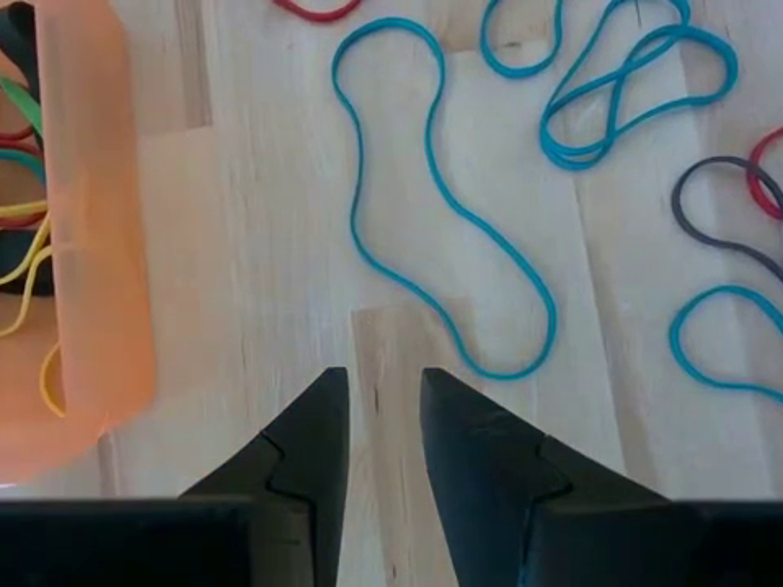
Determine the left-right offset of the orange bin seen at (98, 245) from the fingertips. Answer in a sentence. Answer: The off-center distance of the orange bin seen at (98, 245) from the gripper centerline is 3.3 inches to the left.
How much farther forward along the tool axis is the orange bin seen at (98, 245) than the fingertips? Answer in a sentence. Answer: Projected onto the approach axis, the distance from the fingertips to the orange bin seen at (98, 245) comes to 2.4 inches.
For alignment with the orange bin seen at (98, 245), how much vertical motion in the tool frame does the gripper need? Answer in a sentence. Answer: The vertical component of the orange bin seen at (98, 245)'s offset from the gripper axis, in the wrist image, is 0.6 inches up.
